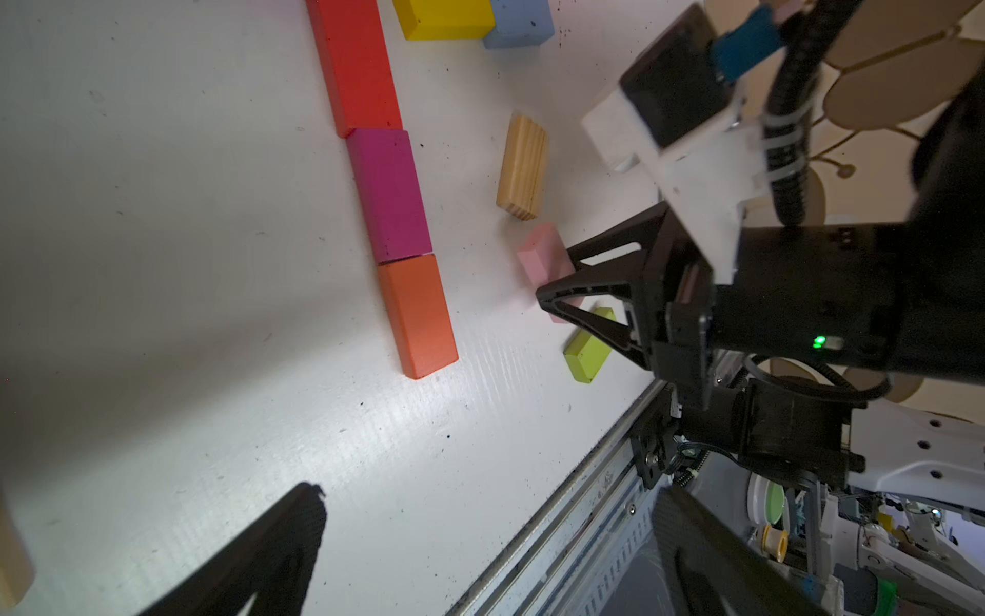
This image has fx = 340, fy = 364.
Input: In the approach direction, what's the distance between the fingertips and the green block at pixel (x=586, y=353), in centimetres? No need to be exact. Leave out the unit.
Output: 17
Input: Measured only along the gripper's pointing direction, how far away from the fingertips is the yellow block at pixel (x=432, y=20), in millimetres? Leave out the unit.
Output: 172
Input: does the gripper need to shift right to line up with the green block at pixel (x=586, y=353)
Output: yes
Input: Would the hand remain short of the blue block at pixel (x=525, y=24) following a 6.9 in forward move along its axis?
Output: yes
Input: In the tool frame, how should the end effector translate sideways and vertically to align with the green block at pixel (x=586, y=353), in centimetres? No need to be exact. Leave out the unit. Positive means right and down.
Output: +8, +7
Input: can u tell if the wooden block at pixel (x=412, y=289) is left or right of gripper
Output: left
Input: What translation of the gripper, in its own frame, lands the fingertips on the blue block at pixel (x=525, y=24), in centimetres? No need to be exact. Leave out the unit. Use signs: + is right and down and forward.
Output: +2, -14, +22
